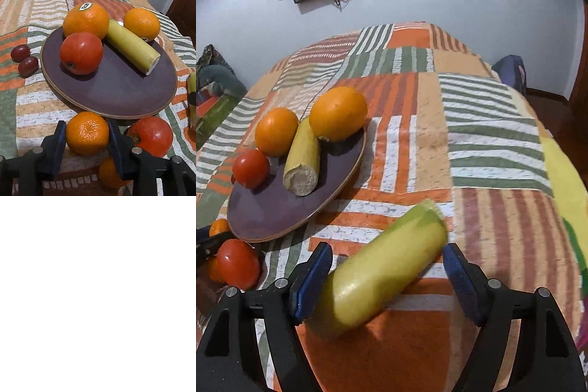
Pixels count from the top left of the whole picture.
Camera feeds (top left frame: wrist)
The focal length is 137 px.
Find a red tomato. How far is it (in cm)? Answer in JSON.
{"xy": [81, 53], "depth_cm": 13.3}
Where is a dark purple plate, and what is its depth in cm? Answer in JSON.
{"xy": [110, 93], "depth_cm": 15.6}
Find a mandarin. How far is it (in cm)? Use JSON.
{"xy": [87, 135], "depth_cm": 9.9}
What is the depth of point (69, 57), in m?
0.134
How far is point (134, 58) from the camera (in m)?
0.172
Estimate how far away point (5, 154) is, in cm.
9.8
